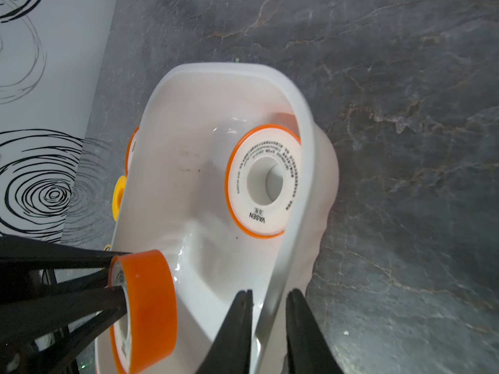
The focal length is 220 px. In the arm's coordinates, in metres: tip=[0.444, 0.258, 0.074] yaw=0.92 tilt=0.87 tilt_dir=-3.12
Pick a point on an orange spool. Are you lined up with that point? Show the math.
Orange spool: pixel (144, 331)
Going straight down, the gripper lands at: (269, 300)
Error right in the image ~ -0.081 m
Error up in the image ~ -0.029 m
Image right, in the arm's axes = (cos(yaw), sin(yaw)) = (cos(0.92), sin(0.92)) = (0.606, 0.796)
Image up, in the arm's axes = (-sin(yaw), cos(yaw)) = (-0.796, 0.606)
Move = error right * image right + error up * image up = -0.081 * (0.606, 0.796) + (-0.029) * (-0.796, 0.606) = (-0.026, -0.082) m
Goal = tip + move = (0.444, 0.258) + (-0.026, -0.082) = (0.418, 0.176) m
Distance to move = sqrt((-0.026)**2 + (-0.082)**2) = 0.086 m
Lined up (within 0.02 m)? 0.086 >= 0.02, so no
